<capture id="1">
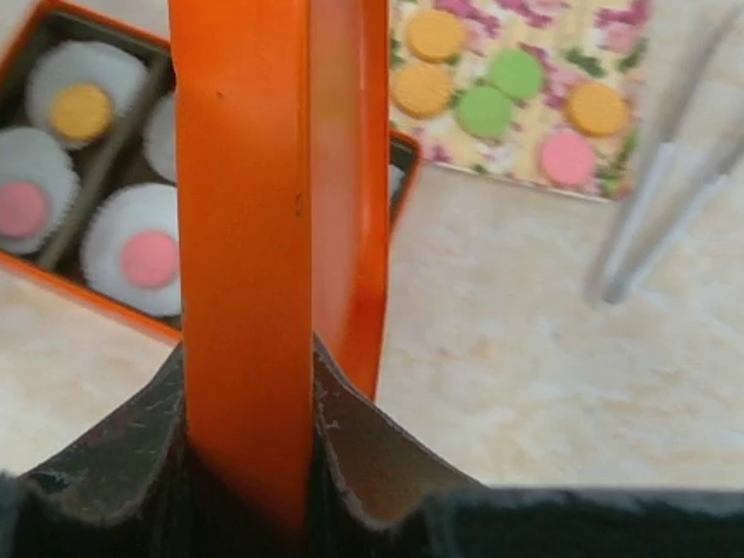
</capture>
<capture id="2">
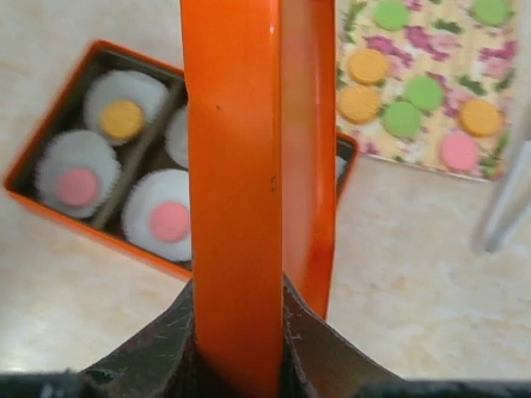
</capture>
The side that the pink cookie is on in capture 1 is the right.
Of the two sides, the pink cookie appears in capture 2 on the right.
